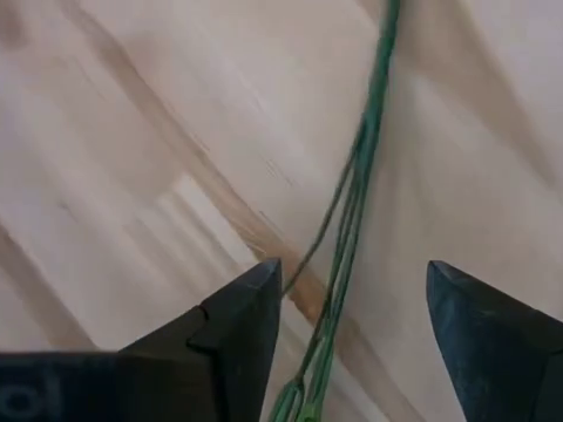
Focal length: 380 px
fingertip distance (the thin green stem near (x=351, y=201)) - 45 mm
